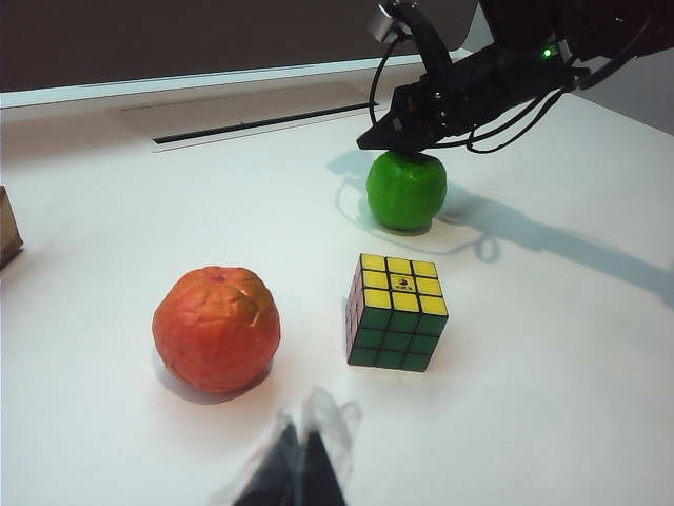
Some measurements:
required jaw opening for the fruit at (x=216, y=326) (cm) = 7.2
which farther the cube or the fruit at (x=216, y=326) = cube
